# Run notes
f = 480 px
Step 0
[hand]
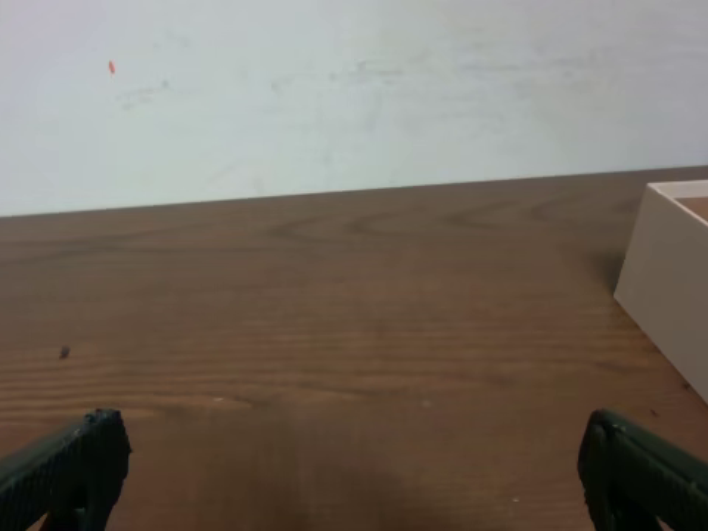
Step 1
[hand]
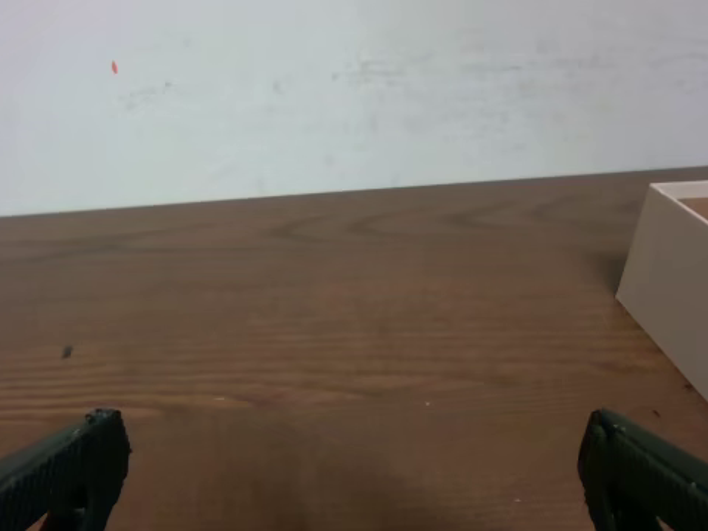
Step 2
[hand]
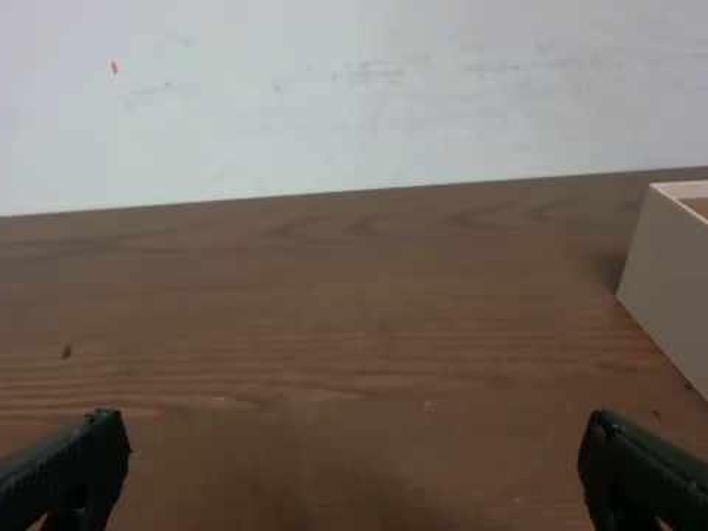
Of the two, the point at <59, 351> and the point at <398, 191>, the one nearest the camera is the point at <59, 351>.
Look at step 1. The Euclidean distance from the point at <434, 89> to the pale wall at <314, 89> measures 5.3 inches.
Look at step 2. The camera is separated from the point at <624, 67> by 21.6 inches.
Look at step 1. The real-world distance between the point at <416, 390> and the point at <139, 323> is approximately 9.4 inches.
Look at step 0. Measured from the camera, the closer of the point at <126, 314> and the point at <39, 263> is the point at <126, 314>.
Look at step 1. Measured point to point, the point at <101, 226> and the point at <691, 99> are 28.4 inches apart.
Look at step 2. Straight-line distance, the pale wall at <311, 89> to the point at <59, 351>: 14.3 inches.
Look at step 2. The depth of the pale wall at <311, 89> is 21.2 inches.
